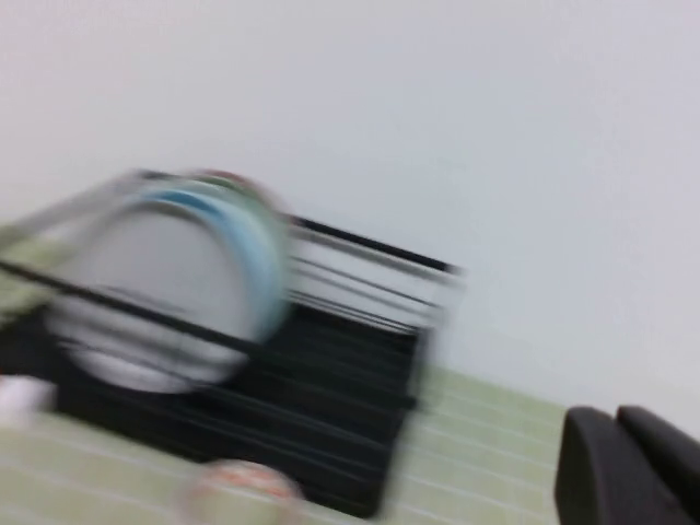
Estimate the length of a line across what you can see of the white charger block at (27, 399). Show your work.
Real size ≈ 4.3 cm
Edges: (27, 376), (27, 427)
Size in the image = 427 - 376 = 51 px
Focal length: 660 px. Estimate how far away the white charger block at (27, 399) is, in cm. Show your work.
Distance from the camera = focal length * real size / size in the image = 660 * 4.3 / 51 = 55.6 cm
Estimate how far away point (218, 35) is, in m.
0.74
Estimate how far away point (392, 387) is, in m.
0.71
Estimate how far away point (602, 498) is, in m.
0.09
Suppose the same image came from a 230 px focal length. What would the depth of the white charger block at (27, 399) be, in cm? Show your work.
Distance from the camera = focal length * real size / size in the image = 230 * 4.3 / 51 = 19.4 cm
